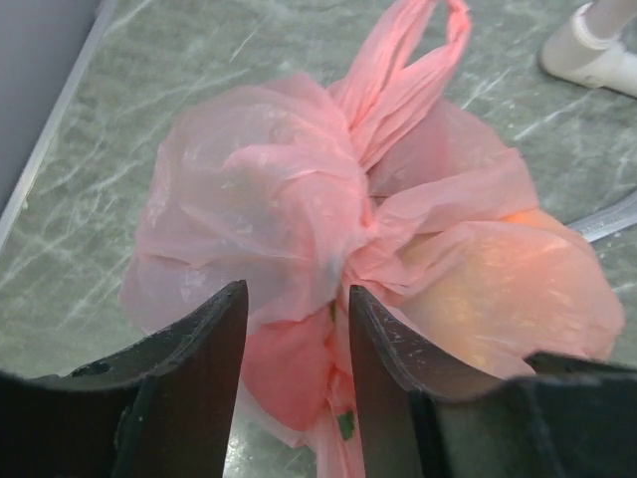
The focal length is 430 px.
Let me know the depth of the point at <418, 358>. Report lengths in inches. Tell me briefly.
Answer: The point at <418, 358> sits about 3.3 inches away.
I'm checking: the point at <249, 358> further than 9 inches from the camera?
Answer: no
How far is the point at <418, 358> away from the point at <384, 294>? Report lengths in inches. Tell me briefly.
Answer: ~3.9 inches
